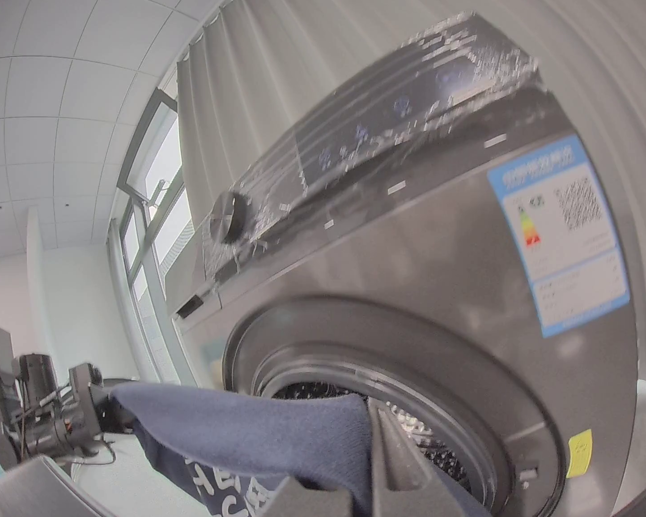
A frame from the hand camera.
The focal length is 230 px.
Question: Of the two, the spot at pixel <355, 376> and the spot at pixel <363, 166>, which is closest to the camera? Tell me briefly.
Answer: I'd say the spot at pixel <363, 166>.

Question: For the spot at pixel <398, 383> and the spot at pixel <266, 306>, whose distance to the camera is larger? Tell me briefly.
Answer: the spot at pixel <266, 306>

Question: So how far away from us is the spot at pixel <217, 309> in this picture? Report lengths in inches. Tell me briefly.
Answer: 11.5 inches or so.

